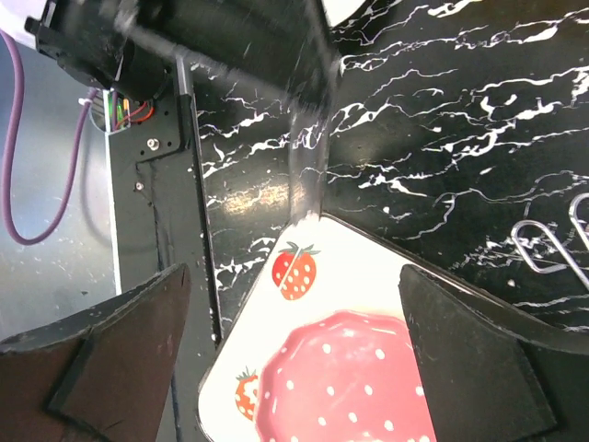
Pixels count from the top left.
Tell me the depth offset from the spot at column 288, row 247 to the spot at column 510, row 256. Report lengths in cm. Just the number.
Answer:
-5.3
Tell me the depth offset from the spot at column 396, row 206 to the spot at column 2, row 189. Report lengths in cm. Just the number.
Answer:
16.0
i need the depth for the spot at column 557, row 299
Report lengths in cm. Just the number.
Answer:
30.1
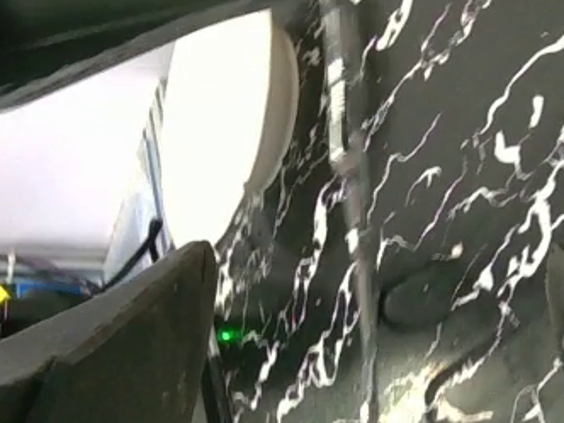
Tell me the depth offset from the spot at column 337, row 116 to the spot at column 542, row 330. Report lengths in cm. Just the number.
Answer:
-14.9
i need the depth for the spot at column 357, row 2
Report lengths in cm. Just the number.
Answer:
36.0
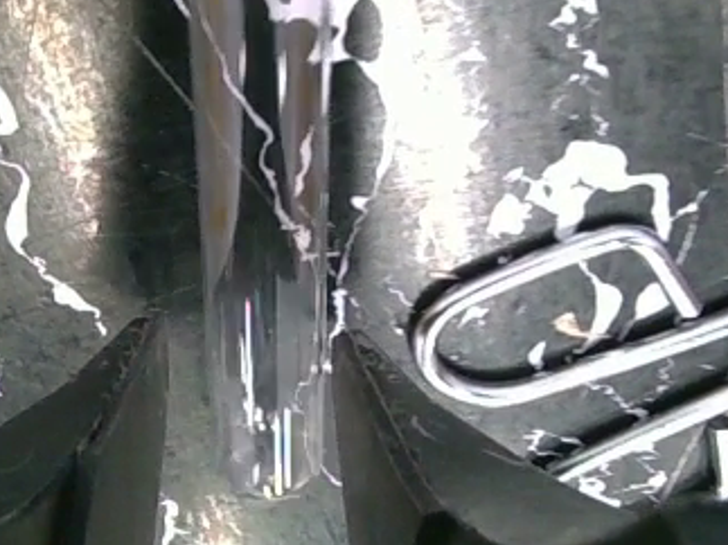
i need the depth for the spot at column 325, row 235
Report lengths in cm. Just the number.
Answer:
15.0
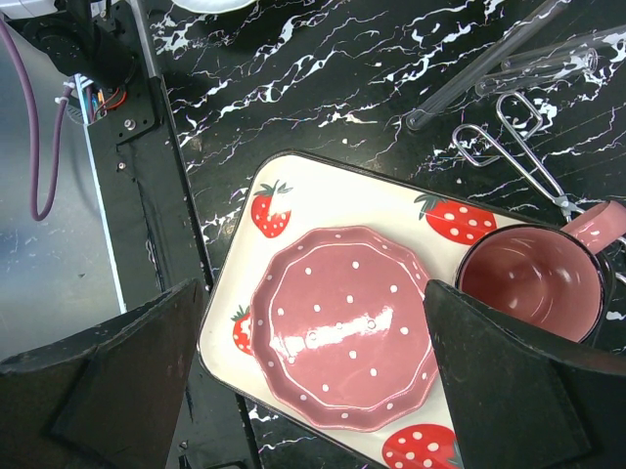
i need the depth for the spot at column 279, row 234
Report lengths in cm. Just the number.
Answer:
42.3
